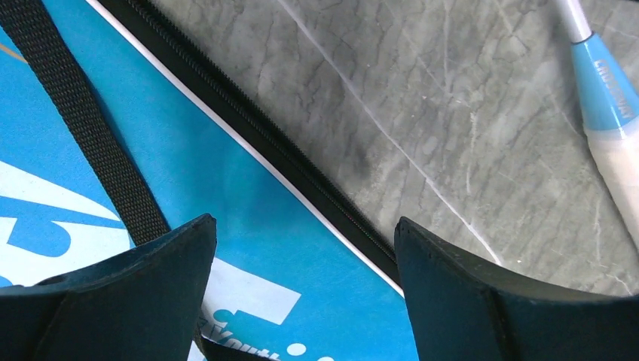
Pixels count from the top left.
Q: How much distance separates the camera from the spot at pixel (164, 92)? A rough figure will do. Don't use digits.
A: five inches
Q: Is the spot at pixel (585, 95) farther from the camera than the spot at pixel (476, 222)?
A: no
Q: The spot at pixel (515, 204) and the spot at pixel (101, 92): which is further from the camera?
A: the spot at pixel (515, 204)
Q: How far is the spot at pixel (223, 194) from where the picture was taken? A rough figure will do. Don't use digits.
A: six inches
Q: Estimate the camera's range to the spot at pixel (485, 262). A rough figure will do. Don't use digits.
A: four inches
